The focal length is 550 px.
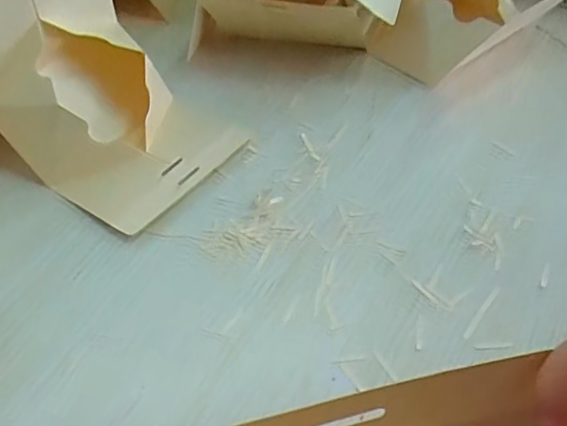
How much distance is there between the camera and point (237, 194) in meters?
0.39

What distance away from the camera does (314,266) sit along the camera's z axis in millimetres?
344

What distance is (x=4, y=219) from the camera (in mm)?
386

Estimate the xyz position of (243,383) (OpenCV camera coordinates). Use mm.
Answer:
(-21, 93, 293)

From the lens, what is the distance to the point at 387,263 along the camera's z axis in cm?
34.2

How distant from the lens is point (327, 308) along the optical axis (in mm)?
321

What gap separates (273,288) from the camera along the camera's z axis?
0.34m

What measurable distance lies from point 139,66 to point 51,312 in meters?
0.18

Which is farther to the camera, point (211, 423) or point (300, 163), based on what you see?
point (300, 163)

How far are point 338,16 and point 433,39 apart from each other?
9.0 cm

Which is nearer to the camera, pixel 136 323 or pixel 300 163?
pixel 136 323

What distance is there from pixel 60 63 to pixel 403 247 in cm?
28.1

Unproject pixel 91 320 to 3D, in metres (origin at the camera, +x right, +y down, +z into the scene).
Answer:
(-0.114, 0.064, 0.325)

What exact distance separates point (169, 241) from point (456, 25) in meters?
0.28

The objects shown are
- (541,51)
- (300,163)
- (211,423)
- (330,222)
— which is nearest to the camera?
(211,423)

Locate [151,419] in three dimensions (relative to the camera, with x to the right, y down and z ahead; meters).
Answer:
(-0.070, 0.110, 0.286)

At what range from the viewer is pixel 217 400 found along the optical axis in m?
0.29

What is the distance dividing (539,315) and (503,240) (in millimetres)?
55

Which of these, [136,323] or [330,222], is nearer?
[136,323]

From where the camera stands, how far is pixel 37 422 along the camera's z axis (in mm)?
285

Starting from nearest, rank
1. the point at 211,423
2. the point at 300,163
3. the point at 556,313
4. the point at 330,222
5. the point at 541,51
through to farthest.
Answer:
the point at 211,423
the point at 556,313
the point at 330,222
the point at 300,163
the point at 541,51

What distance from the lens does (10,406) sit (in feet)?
0.96
